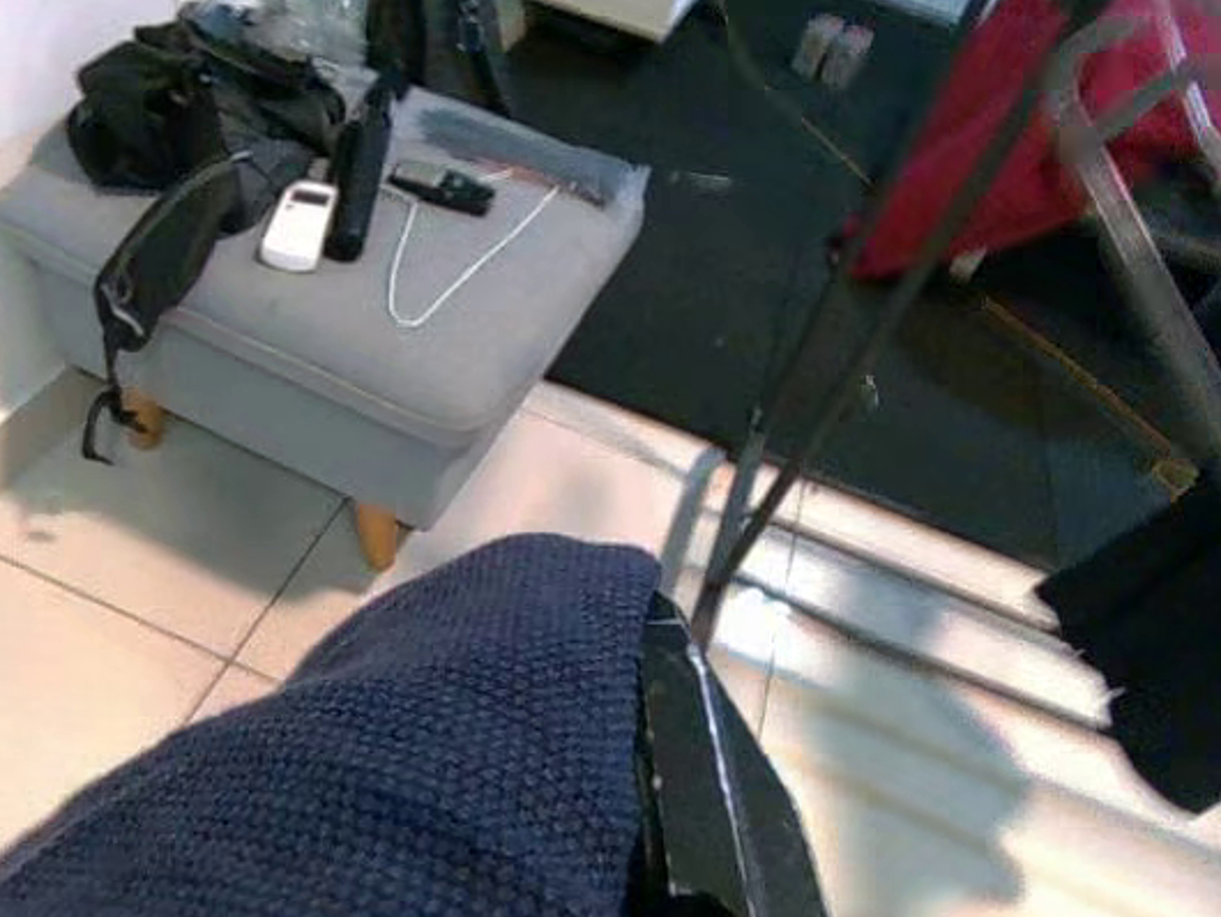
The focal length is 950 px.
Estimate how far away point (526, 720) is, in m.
0.072
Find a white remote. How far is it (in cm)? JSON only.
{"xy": [302, 220], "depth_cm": 92.3}
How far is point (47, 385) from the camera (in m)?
1.109
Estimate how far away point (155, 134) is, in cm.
88.6
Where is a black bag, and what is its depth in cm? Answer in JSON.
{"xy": [148, 107], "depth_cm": 87.4}
